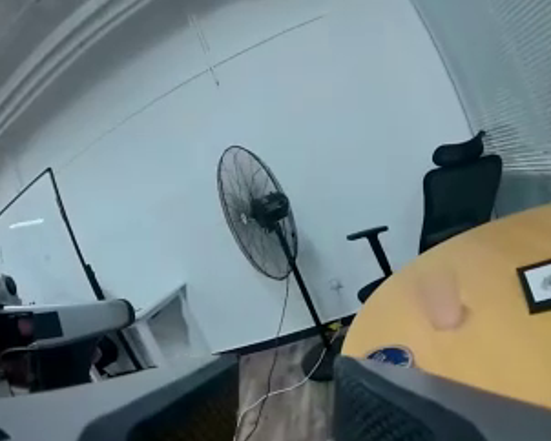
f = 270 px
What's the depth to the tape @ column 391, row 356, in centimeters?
39.3 centimeters.
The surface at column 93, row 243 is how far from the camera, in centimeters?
217.7 centimeters.
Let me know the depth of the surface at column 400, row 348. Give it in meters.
0.381 meters.
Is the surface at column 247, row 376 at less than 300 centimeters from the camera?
Yes.
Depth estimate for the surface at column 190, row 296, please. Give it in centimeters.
205.7 centimeters.
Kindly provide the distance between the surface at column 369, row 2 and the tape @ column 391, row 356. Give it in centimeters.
199.0 centimeters.
